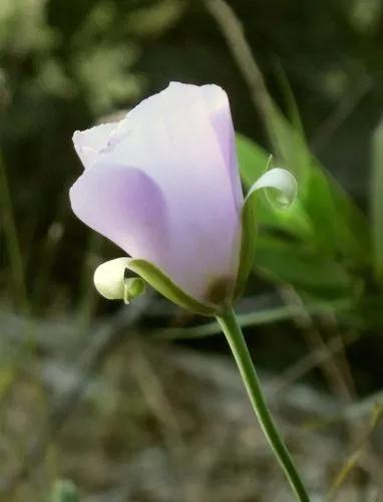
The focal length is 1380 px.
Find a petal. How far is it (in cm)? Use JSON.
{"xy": [185, 184], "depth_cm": 22.3}
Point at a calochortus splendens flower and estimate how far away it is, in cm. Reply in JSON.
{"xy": [172, 199], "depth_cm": 22.5}
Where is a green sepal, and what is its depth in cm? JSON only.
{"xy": [276, 197], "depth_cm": 22.5}
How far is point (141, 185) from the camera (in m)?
0.22
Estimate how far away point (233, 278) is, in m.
0.23
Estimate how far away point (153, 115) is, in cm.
21.8
